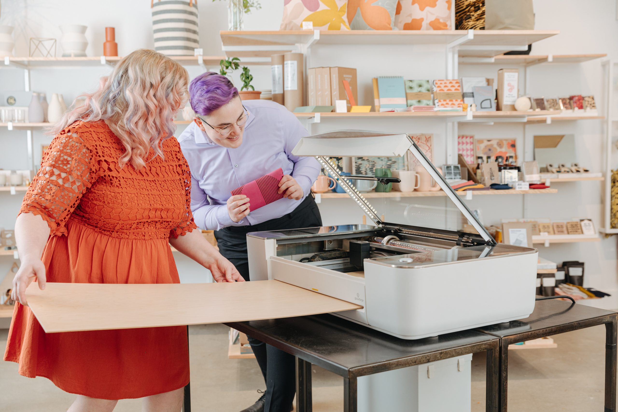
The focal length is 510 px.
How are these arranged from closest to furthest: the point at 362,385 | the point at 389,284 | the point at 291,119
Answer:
the point at 389,284 → the point at 362,385 → the point at 291,119

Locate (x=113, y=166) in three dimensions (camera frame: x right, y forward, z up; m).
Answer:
(-0.50, 1.29, 0.10)

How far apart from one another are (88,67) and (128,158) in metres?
2.88

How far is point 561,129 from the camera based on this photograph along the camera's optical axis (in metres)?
4.07

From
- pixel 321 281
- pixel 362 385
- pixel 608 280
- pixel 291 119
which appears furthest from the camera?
pixel 608 280

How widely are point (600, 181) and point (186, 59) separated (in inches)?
134

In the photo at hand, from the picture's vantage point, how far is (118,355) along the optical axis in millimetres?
1314

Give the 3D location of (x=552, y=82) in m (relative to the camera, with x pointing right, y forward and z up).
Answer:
(1.95, 4.05, 0.99)

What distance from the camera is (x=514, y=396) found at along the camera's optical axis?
8.70 ft

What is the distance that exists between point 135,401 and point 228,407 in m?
0.51

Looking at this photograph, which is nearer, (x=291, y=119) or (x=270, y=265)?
(x=270, y=265)

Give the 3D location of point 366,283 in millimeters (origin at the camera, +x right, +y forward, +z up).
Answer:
(125, 1104, -170)

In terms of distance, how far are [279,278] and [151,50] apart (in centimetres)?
70

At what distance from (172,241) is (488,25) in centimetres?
266

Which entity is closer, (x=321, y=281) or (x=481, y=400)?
(x=321, y=281)

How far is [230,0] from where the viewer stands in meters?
3.14

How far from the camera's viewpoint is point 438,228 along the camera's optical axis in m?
1.47

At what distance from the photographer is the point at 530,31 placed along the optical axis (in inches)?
124

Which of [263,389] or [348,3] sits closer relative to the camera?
[263,389]

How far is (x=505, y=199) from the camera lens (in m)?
4.07

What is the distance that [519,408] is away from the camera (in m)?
2.52

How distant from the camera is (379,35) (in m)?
3.14

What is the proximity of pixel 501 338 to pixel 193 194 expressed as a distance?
51.9 inches
